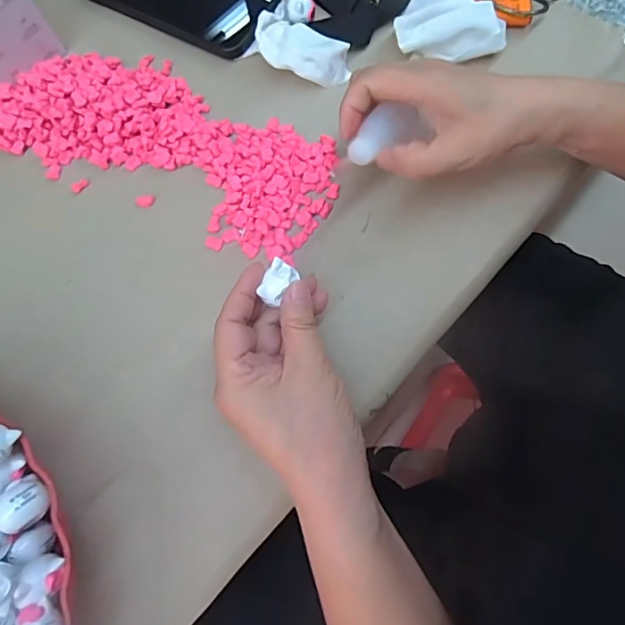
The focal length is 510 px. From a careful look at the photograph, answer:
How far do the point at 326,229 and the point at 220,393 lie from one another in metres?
0.138

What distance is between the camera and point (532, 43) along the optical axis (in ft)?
1.251

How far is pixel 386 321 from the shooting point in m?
0.336

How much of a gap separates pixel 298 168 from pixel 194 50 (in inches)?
5.73

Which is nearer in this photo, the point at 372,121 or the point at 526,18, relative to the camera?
the point at 372,121

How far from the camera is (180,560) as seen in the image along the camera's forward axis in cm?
30.4

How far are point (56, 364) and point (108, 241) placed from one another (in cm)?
8.9

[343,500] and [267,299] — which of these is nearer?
[343,500]

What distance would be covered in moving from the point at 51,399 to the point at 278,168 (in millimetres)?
208

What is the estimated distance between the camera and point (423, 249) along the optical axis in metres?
0.345

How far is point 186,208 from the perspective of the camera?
361 millimetres

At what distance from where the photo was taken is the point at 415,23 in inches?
14.17

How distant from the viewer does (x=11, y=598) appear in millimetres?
270

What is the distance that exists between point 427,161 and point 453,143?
0.057ft

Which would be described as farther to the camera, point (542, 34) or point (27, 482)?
point (542, 34)

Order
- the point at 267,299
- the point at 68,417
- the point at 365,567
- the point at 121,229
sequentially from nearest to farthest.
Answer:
1. the point at 365,567
2. the point at 267,299
3. the point at 68,417
4. the point at 121,229

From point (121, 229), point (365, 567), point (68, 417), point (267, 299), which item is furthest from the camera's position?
point (121, 229)

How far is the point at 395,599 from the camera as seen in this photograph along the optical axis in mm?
264

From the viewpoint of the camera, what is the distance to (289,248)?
1.129ft

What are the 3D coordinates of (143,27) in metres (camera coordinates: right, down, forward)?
(-0.141, -0.238, 0.398)

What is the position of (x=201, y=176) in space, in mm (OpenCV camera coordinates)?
(-81, -100, 361)

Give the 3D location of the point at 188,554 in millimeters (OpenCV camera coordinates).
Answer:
(-68, 130, 305)

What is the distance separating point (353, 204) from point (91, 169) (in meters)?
0.196
